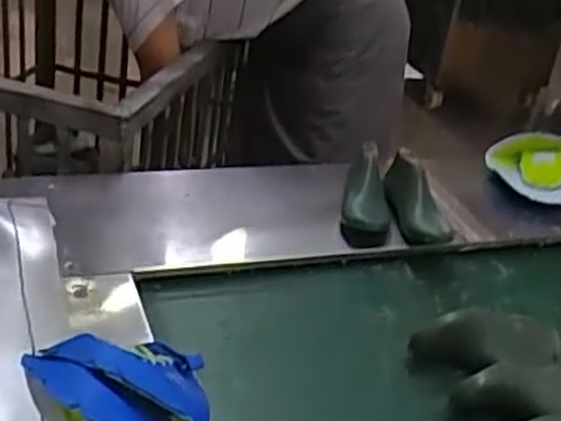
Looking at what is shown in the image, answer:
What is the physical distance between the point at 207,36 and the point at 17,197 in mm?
783

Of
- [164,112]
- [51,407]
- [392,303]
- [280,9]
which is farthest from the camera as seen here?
[280,9]

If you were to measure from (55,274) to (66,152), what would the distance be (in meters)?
1.126

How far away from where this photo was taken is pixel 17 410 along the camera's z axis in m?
0.731

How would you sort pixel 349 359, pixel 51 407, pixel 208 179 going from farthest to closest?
pixel 208 179 > pixel 349 359 > pixel 51 407

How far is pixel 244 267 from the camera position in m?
1.011

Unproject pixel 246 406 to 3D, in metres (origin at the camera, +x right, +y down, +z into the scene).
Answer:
(-0.035, 0.202, 0.806)

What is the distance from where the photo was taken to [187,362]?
2.247 ft

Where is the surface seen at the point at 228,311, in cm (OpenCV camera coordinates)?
(-6.3, 12.2, 94.3)

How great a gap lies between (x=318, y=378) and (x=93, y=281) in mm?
283

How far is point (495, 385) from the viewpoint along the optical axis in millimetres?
830

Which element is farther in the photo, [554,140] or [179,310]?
[554,140]

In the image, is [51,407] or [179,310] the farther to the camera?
[179,310]

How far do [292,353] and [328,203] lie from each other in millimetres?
307

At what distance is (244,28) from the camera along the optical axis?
1.615 m

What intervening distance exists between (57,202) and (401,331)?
0.484 m

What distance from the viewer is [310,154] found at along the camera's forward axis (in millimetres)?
1537

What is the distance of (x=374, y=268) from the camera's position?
1079 mm

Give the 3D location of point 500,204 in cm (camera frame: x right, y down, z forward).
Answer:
(35.5, -1.0, 127.7)

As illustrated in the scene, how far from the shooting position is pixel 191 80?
4.592ft

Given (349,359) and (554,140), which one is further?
(554,140)

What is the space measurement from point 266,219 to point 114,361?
1.624ft

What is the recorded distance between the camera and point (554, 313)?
105.8 cm
